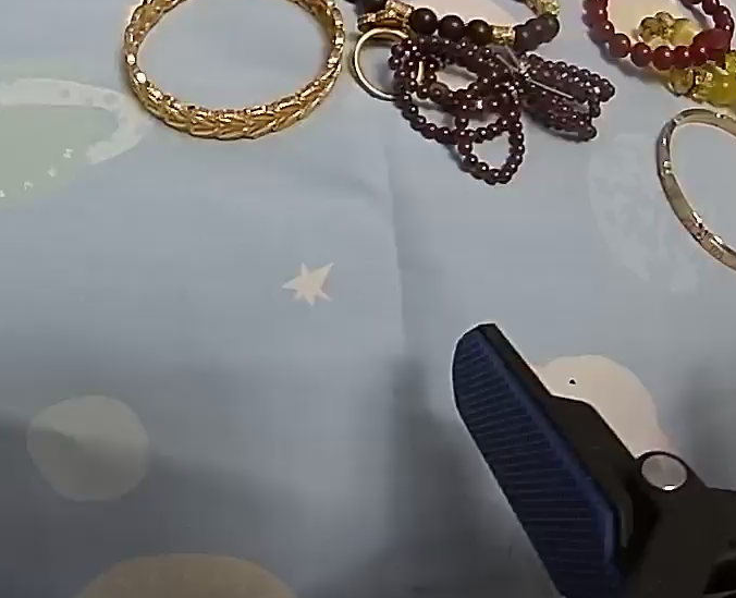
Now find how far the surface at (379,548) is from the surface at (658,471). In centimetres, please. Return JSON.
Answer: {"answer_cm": 6.4}
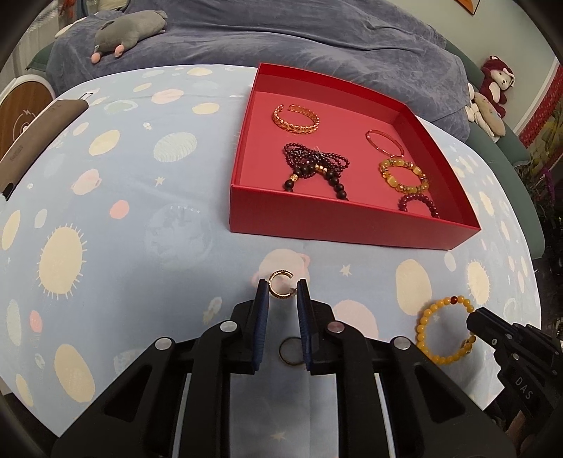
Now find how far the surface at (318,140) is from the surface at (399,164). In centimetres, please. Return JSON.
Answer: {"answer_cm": 11.3}
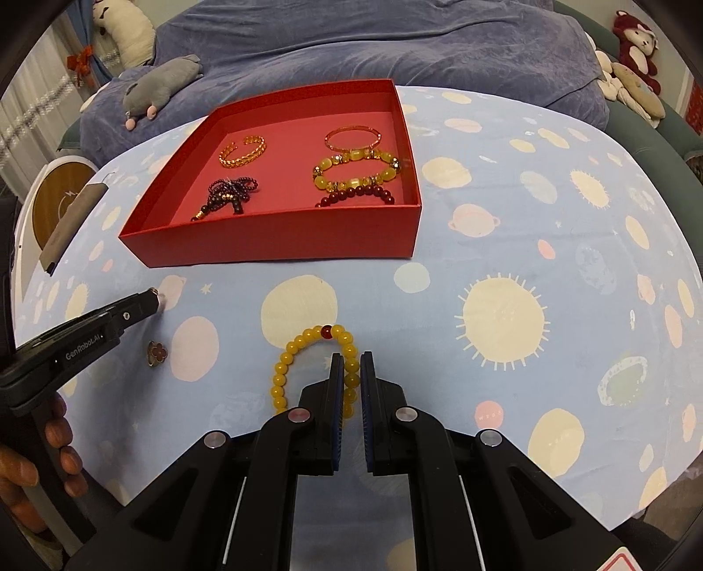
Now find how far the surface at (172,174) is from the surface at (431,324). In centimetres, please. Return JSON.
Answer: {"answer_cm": 29.3}
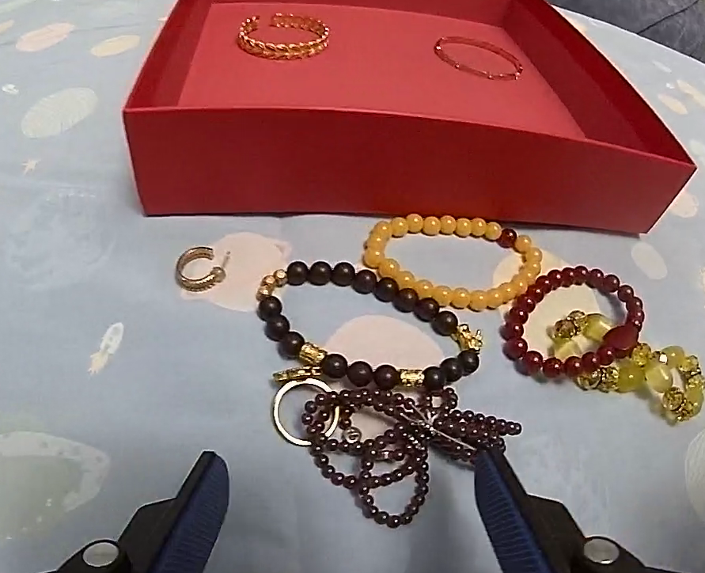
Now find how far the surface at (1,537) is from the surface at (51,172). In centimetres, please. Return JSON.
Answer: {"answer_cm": 16.2}
